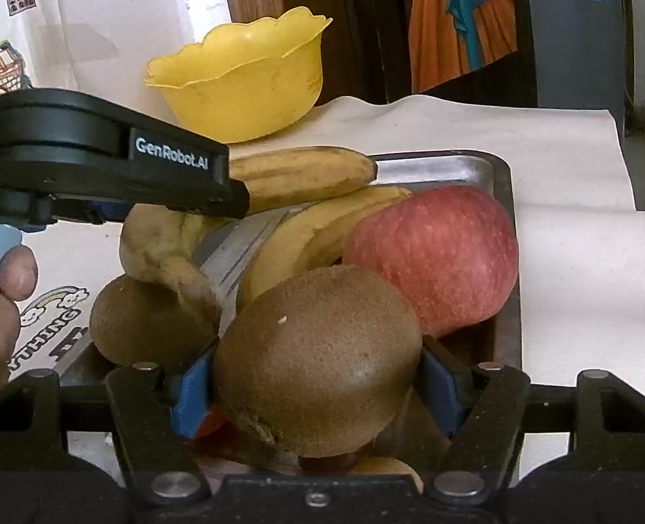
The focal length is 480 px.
Does the point at column 598, row 25 sit beyond the 200 centimetres mark from the camera? nope
Does the point at column 608, row 124 sit beyond the 20 centimetres mark from the camera? yep
Does the point at column 39, row 164 sit beyond the 20 centimetres mark from the camera? nope
Does the point at column 23, row 399 sit beyond the 13 centimetres mark from the camera? nope
